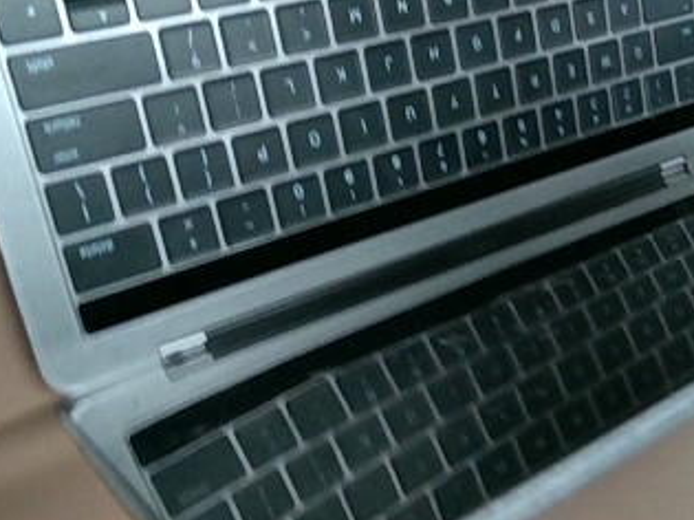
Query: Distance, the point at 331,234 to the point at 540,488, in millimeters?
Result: approximately 156 millimeters
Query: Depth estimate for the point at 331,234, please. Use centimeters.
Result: approximately 29.7 centimeters
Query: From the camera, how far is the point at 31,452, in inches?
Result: approximately 10.6 inches
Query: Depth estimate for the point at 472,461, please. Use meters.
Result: approximately 0.227 meters
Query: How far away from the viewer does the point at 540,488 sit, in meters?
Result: approximately 0.155 meters
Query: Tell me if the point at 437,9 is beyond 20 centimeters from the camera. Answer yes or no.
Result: yes
